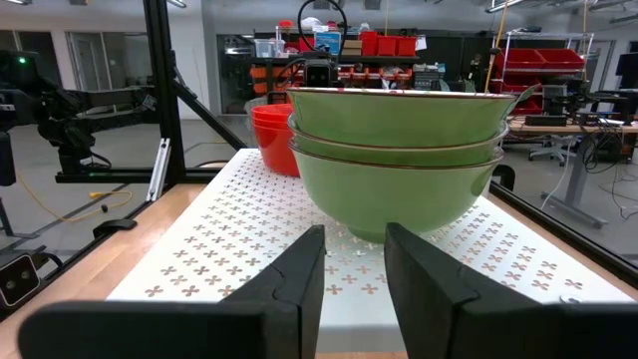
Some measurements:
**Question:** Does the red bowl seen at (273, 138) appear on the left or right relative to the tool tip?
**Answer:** left

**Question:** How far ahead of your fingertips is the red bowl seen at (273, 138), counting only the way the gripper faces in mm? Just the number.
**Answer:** 202

